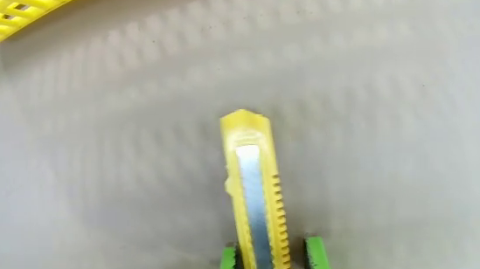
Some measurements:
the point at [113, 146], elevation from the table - 0.0 cm
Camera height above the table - 15.2 cm
